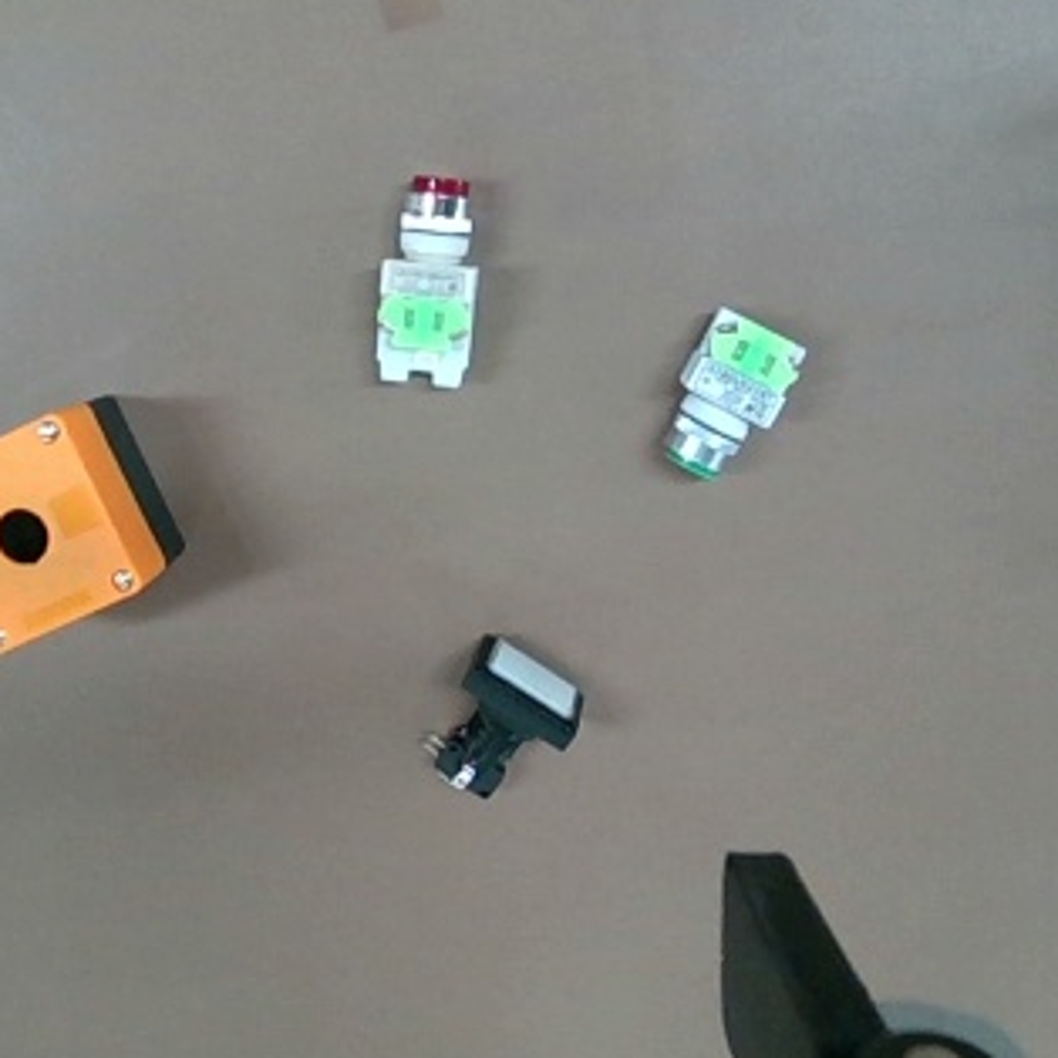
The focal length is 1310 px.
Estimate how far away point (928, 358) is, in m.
0.527
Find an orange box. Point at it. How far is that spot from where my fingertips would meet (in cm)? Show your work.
Where the fingertips would meet: at (346, 889), depth ≈ 16.4 cm
Orange box: at (48, 523), depth ≈ 50.7 cm
Ahead = object depth − fingertip depth = 50.7 − 16.4 = 34.3 cm
Right of the fingertips ≈ -13.7 cm
Down from the fingertips ≈ -1.2 cm
Distance = √(ahead² + right² + down²) = √(34.3² + (-13.7)² + (-1.2)²) = 37.0 cm
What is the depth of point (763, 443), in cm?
53.8
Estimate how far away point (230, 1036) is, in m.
0.597
